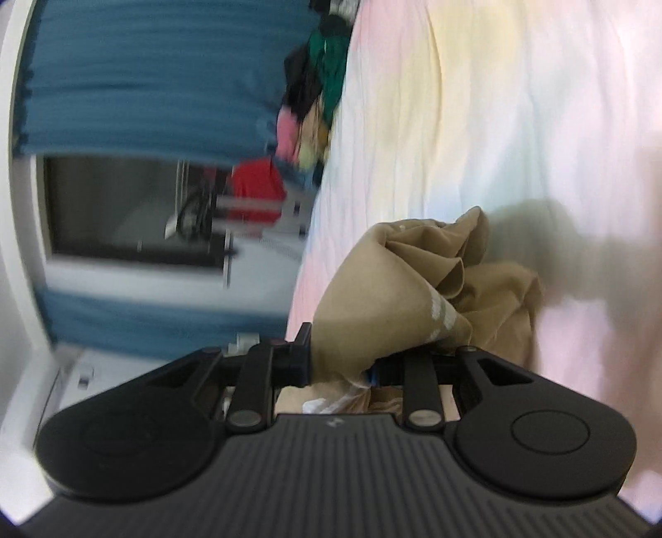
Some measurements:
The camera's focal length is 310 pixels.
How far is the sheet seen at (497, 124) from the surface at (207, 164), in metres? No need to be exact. 1.5
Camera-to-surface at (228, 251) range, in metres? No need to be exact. 1.9
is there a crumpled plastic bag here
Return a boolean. false
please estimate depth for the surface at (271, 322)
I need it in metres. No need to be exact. 2.1
